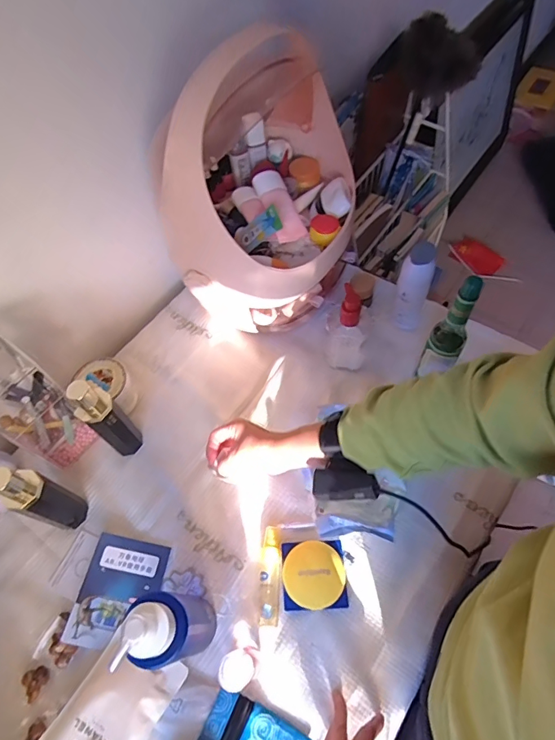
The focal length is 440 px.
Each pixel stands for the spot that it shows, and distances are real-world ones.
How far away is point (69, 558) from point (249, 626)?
0.266 m

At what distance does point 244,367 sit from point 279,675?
0.432 m

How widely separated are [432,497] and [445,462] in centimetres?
21.4

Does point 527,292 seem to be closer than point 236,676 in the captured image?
No

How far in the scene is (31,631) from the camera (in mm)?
569

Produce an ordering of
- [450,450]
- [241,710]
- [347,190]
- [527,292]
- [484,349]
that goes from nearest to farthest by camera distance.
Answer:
1. [450,450]
2. [241,710]
3. [347,190]
4. [484,349]
5. [527,292]

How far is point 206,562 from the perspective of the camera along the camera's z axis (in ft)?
1.949

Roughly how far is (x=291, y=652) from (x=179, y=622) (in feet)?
0.603

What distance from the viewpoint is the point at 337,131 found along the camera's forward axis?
658mm

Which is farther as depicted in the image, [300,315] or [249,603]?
[300,315]

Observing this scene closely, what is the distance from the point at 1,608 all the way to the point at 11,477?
0.222 m

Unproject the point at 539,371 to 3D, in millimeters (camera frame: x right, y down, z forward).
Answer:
(183, 1, 306)

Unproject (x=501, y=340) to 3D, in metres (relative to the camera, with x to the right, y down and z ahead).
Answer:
(0.375, -0.050, 0.735)

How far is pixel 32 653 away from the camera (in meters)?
0.546

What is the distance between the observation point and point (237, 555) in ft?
1.962

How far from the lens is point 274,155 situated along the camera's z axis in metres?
0.724

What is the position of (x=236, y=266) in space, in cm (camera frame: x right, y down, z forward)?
(-5.5, -13.8, 58.6)

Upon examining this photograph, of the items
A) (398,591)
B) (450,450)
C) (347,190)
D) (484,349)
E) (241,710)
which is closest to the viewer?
(450,450)

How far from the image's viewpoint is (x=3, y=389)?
22.71 inches

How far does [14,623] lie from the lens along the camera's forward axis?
57.5 cm

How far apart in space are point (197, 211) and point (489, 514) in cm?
55.3

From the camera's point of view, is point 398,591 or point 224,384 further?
point 224,384

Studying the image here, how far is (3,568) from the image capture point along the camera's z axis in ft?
1.977
